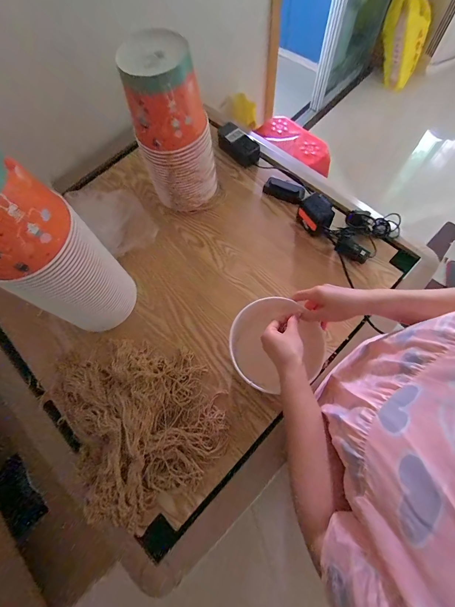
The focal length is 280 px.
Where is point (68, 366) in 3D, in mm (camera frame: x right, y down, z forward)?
(-332, 132, 588)

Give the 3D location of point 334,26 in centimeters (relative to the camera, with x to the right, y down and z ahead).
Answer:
(61.3, -158.2, 160.4)

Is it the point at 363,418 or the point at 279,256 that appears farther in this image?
the point at 279,256

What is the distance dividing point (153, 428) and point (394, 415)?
1.310ft

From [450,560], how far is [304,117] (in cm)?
230.3

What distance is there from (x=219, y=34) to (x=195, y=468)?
5.228 ft

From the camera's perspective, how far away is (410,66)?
1.854 meters

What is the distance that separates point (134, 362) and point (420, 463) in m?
0.474

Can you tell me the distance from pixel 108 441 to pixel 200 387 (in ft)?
0.624

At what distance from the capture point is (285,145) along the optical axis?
1041 mm

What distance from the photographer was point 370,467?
25.9 centimetres

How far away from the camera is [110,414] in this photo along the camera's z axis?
51.4 centimetres

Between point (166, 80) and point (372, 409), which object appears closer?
point (372, 409)

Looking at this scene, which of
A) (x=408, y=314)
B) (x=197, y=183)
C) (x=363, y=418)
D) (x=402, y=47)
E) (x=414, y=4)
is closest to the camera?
(x=363, y=418)

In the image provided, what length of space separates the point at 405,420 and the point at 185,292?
0.493 metres

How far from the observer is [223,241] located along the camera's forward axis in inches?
27.72

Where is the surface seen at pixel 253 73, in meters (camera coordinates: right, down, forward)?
(0.122, -1.095, 1.336)

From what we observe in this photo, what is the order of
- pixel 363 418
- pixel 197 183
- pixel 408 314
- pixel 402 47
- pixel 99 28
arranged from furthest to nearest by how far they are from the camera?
1. pixel 402 47
2. pixel 99 28
3. pixel 197 183
4. pixel 408 314
5. pixel 363 418

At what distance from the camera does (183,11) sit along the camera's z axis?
45.16 inches

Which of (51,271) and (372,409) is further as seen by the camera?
(51,271)

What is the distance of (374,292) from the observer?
43.5 centimetres

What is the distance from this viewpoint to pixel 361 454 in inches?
10.78

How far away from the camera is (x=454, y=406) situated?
243 millimetres
